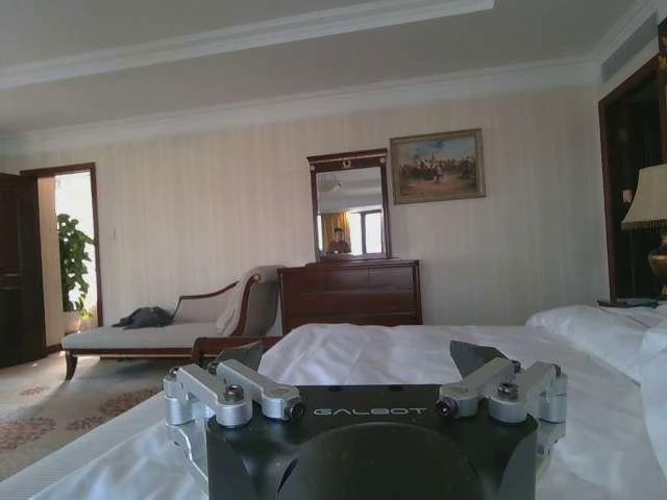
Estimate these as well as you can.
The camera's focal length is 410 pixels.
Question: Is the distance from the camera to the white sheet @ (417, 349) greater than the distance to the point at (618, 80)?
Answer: no

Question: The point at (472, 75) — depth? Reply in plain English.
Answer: Close to 11.7 ft.

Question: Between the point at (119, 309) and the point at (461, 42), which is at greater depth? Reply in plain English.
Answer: The point at (119, 309) sits farther back.

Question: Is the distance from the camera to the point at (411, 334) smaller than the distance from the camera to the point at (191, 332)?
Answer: yes

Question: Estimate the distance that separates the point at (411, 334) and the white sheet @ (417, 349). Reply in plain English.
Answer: approx 0.7 ft

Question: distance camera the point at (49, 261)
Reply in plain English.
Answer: Around 15.2 ft.

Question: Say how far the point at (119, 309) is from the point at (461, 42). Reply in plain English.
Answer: About 13.2 ft apart.

